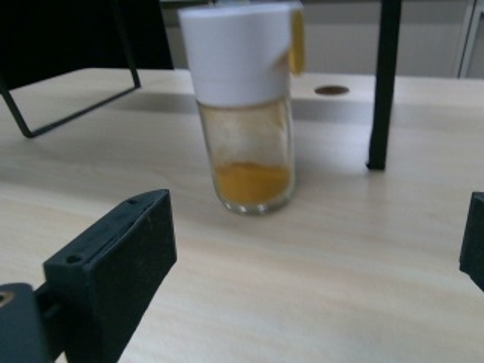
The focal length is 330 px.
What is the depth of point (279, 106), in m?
0.220
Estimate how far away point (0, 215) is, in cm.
27.2
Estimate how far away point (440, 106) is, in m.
0.439
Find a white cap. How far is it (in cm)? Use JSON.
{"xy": [235, 35], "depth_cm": 18.3}
